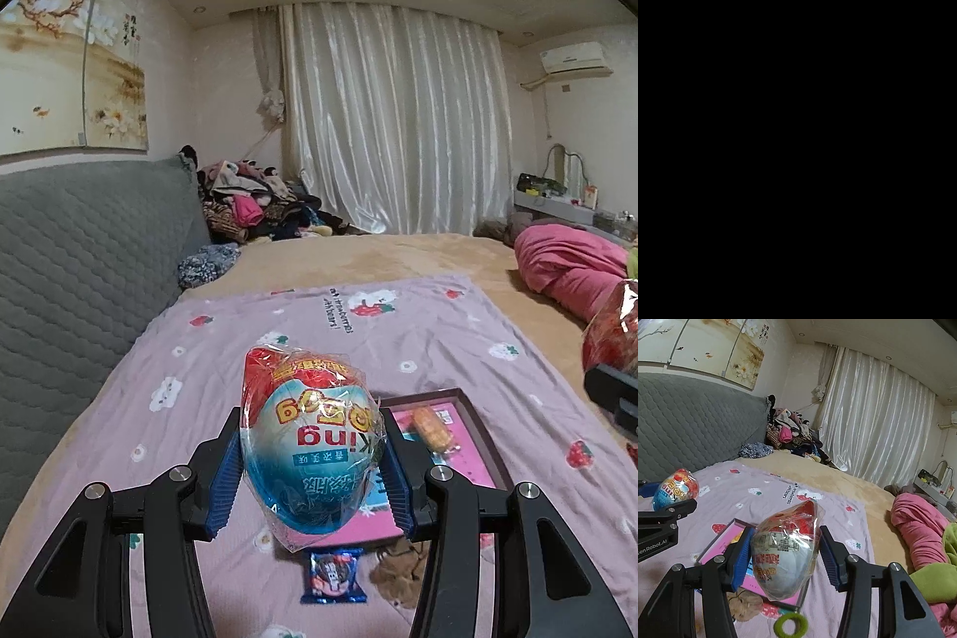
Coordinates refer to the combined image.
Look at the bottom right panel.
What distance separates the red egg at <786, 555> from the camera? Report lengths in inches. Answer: 3 inches
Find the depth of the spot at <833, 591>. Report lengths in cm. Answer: 35 centimeters
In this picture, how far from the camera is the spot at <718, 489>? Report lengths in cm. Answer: 66 centimeters
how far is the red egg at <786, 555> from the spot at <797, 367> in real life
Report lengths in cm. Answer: 312 centimeters
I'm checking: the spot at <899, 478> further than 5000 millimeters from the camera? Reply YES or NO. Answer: NO
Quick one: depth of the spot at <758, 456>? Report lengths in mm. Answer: 1324 millimeters
